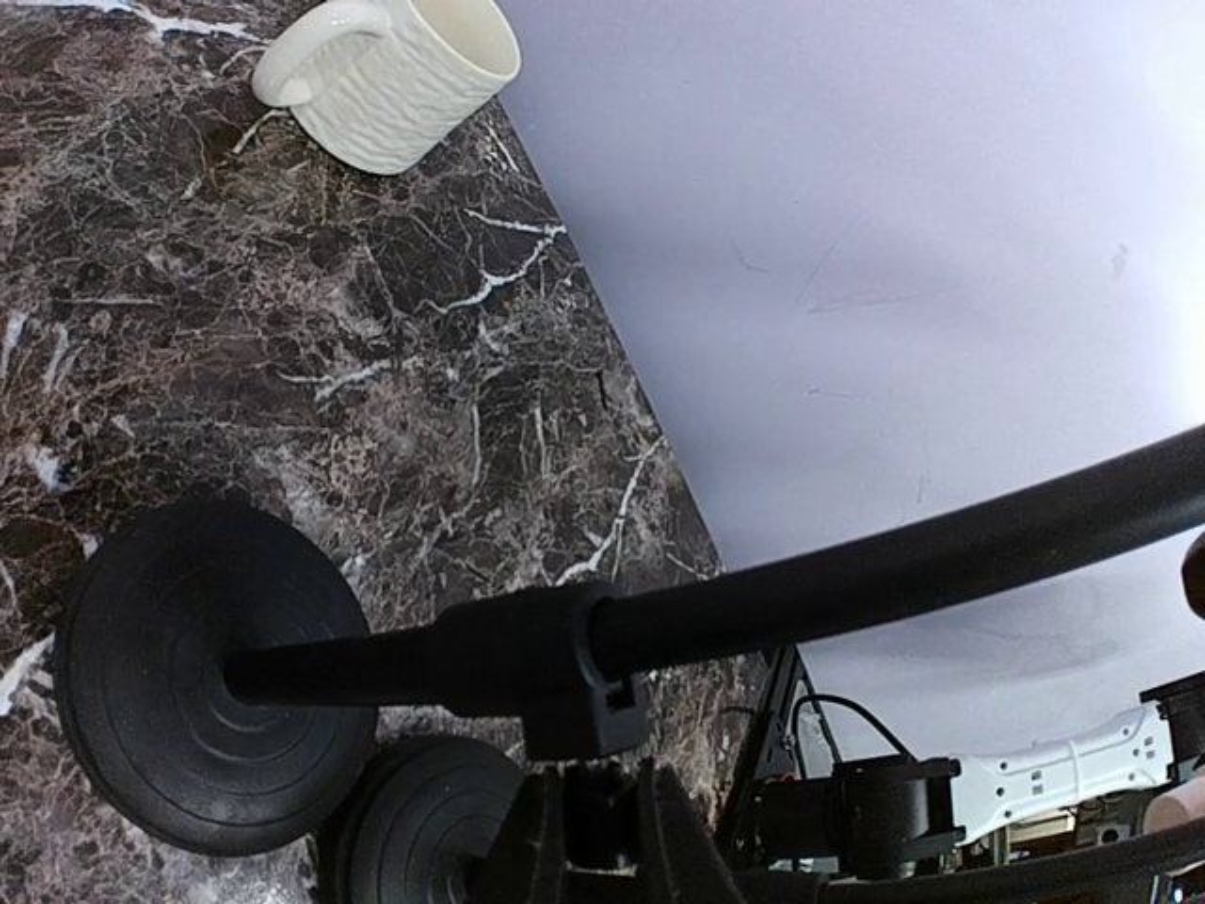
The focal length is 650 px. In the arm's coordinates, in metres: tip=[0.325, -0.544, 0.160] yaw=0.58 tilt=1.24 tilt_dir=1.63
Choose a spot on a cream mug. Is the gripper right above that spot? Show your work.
Cream mug: at (379, 76)
Going straight down, the gripper lands at: (257, 776)
Gap right in the picture ≈ -0.043 m (as if seen from straight overhead; perspective puts the point's pixel right of the landing spot)
Gap up in the picture ≈ 0.270 m
Picture right, in the arm's axes = (cos(yaw), sin(yaw)) = (cos(0.58), sin(0.58)) = (0.836, 0.548)
Picture up, in the arm's axes = (-sin(yaw), cos(yaw)) = (-0.548, 0.836)
Move = gap right × picture right + gap up × picture up = -0.043 × (0.836, 0.548) + 0.270 × (-0.548, 0.836) = (-0.184, 0.202) m
Target = tip + move = (0.325, -0.544) + (-0.184, 0.202) = (0.141, -0.342) m
Length of the move = √((-0.184)² + 0.202²) = 0.273 m
Lined up (within 0.02 m)? 0.273 ≥ 0.02, so no
